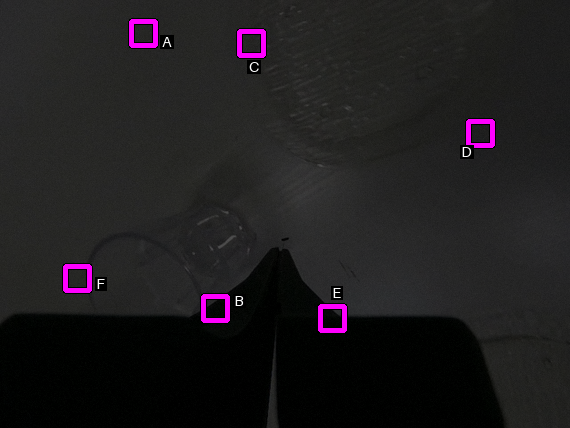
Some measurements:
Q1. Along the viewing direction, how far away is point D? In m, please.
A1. The depth is 0.208 metres.

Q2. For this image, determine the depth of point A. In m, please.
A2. Depth: 0.246 metres.

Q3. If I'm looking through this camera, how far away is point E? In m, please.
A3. Estimated at 0.035 metres.

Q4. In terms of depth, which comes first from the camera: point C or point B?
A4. Should be point B.

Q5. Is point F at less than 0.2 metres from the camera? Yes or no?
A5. no

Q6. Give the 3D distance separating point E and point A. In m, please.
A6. Just about 0.275 metres.

